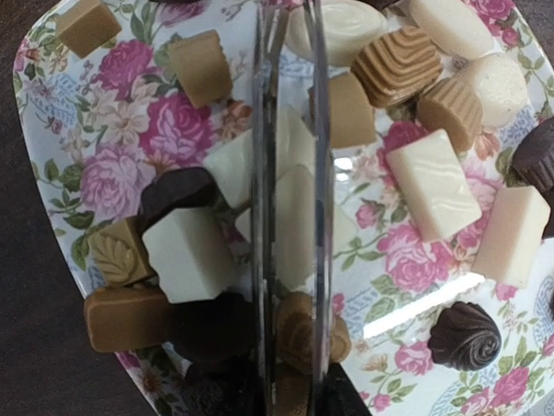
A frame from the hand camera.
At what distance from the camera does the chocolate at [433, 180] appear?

90 mm.

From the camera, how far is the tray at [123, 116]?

109 mm.

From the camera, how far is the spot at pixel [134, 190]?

109 mm.

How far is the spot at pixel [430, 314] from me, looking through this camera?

104 mm.

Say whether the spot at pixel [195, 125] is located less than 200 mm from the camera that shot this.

Yes.

